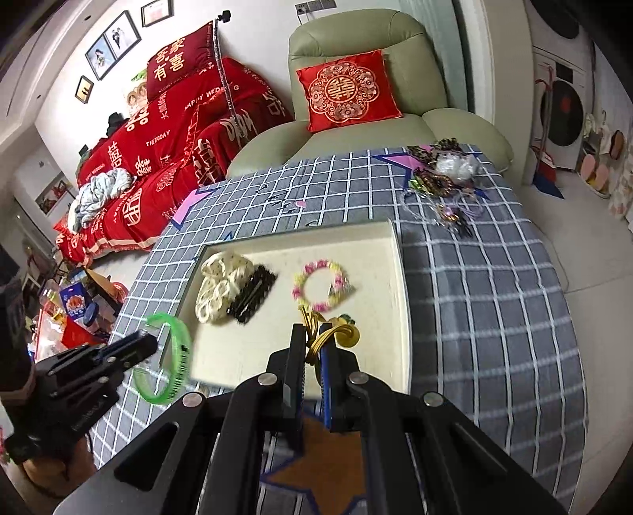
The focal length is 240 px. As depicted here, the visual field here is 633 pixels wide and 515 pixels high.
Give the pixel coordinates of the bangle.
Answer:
(178,349)

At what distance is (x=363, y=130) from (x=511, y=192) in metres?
0.648

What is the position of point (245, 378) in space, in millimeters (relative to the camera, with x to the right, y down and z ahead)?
(-73, 122, 250)

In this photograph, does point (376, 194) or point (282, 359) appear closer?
point (282, 359)

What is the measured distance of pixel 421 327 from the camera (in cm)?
23.2

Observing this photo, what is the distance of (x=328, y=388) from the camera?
7.8cm

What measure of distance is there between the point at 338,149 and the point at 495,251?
2.145 ft

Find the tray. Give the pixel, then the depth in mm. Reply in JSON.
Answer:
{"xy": [380, 277], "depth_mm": 281}

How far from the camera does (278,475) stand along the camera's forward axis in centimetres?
17.5

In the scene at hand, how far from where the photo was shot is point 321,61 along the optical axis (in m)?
0.863

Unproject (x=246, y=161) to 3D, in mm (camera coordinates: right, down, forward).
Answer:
(-226, -388, 783)

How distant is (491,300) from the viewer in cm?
22.0

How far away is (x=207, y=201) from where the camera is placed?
0.557m

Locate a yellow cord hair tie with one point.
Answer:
(344, 333)

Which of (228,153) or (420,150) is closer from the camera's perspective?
(420,150)

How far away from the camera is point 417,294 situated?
0.255 metres

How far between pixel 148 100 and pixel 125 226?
3.338 feet

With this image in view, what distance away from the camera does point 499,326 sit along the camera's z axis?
0.655 ft

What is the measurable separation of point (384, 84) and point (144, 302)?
3.695 ft

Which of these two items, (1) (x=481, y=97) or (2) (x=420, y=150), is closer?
(2) (x=420, y=150)
